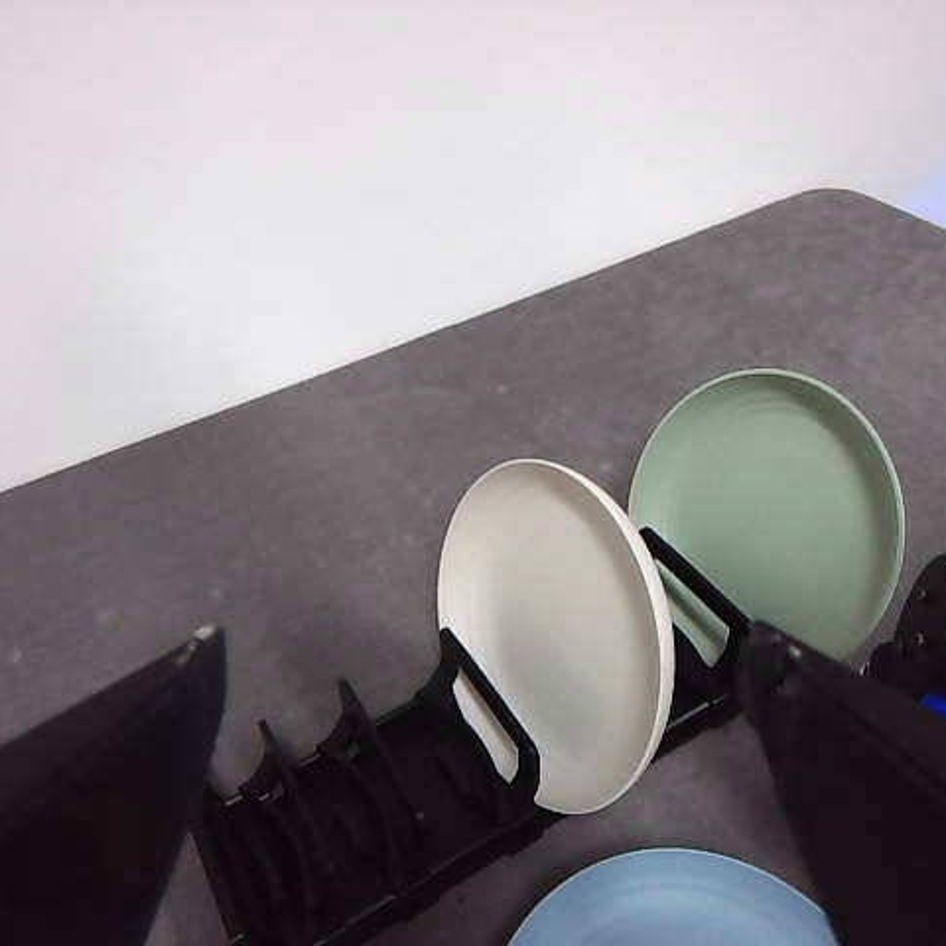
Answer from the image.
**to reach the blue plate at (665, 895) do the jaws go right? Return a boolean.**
true

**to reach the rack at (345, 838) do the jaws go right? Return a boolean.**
false

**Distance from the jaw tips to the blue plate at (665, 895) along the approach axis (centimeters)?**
26.3

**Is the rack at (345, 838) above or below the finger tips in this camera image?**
below

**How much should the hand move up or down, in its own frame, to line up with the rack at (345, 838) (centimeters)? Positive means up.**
-31.3

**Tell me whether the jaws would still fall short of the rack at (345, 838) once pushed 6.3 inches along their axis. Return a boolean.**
true

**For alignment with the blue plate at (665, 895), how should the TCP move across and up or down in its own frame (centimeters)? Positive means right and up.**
(9.7, -31.4)

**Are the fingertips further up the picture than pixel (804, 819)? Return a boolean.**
true

